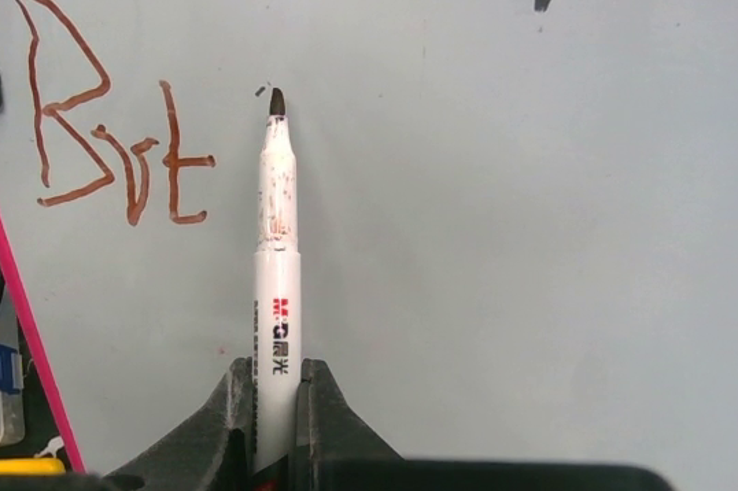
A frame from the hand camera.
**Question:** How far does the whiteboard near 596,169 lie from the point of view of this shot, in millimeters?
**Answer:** 138 millimeters

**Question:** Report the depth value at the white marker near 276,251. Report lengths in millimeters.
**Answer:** 119 millimeters

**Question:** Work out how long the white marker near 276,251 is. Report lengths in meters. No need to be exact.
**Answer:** 0.08 meters

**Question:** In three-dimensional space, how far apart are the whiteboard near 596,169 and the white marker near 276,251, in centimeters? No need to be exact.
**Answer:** 8 centimeters

